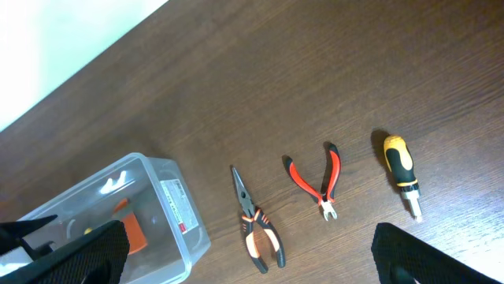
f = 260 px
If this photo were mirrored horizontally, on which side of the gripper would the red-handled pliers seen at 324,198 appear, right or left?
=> left
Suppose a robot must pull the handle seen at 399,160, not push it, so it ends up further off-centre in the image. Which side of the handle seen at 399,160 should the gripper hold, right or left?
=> right
